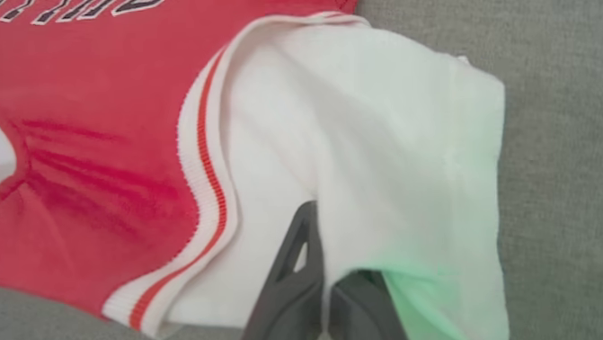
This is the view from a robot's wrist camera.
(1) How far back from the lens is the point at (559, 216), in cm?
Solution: 16.8 centimeters
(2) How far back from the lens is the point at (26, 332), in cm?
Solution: 23.5 centimeters
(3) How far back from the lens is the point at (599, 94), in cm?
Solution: 17.5 centimeters
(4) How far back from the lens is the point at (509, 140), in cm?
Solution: 18.0 centimeters
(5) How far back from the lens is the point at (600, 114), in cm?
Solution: 17.3 centimeters
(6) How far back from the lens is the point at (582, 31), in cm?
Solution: 18.5 centimeters
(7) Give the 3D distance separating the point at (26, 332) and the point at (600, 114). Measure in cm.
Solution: 28.8 centimeters
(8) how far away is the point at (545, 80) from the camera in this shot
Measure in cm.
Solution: 18.3 centimeters
